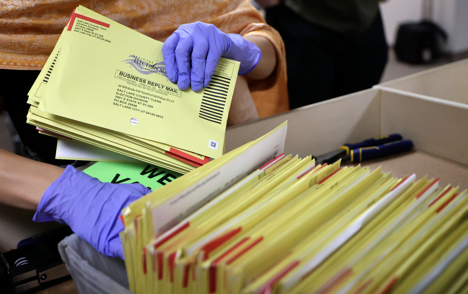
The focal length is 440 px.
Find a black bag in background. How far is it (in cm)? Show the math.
Pixel: (419, 42)
Edges: (395, 48), (446, 34)
Size in the image = sqrt((446 - 395)^2 + (48 - 34)^2) = 53 px
Real size: about 32.5 cm
Depth = focal length * real size / size in the image = 440 * 32.5 / 53 = 269.8 cm
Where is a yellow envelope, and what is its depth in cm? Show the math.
Pixel: (134, 87)
Edges: (60, 56), (224, 125)
Size in the image = sqrt((224 - 60)^2 + (125 - 56)^2) = 178 px
Real size: about 24.0 cm
Depth = focal length * real size / size in the image = 440 * 24.0 / 178 = 59.3 cm
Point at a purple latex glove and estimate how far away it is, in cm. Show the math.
Pixel: (89, 208)
Edges: (44, 192), (123, 225)
Size in the image = sqrt((123 - 44)^2 + (225 - 192)^2) = 86 px
Real size: about 11.1 cm
Depth = focal length * real size / size in the image = 440 * 11.1 / 86 = 56.8 cm
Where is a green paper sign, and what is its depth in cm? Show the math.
Pixel: (131, 173)
Edges: (83, 170), (181, 175)
Size in the image = sqrt((181 - 83)^2 + (175 - 170)^2) = 98 px
Real size: about 14.4 cm
Depth = focal length * real size / size in the image = 440 * 14.4 / 98 = 64.7 cm
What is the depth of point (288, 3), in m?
1.308
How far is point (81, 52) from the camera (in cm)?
58.8
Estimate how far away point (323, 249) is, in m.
0.407
